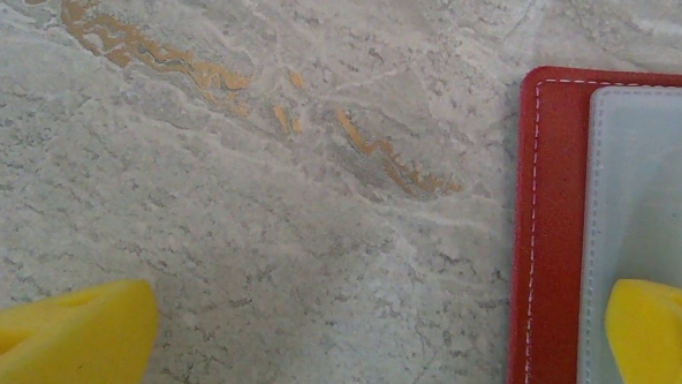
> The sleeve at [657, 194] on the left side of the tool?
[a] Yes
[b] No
[b] No
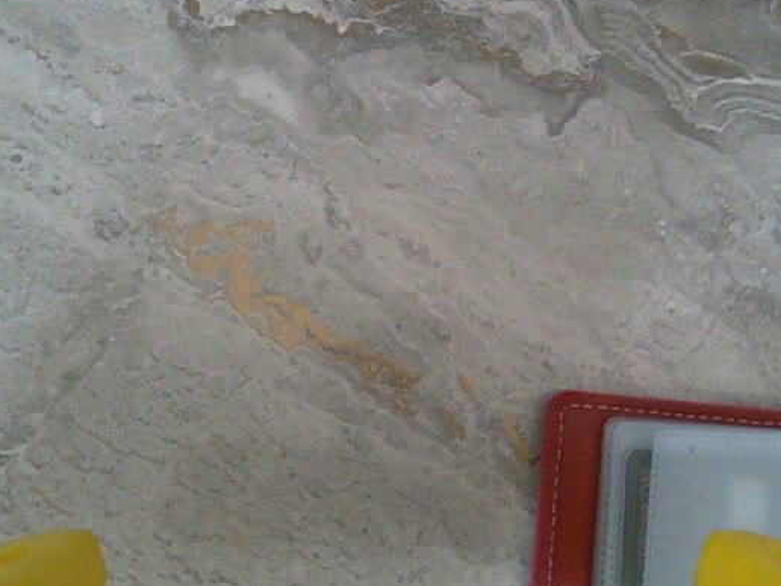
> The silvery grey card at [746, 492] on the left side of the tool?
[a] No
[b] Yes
[a] No
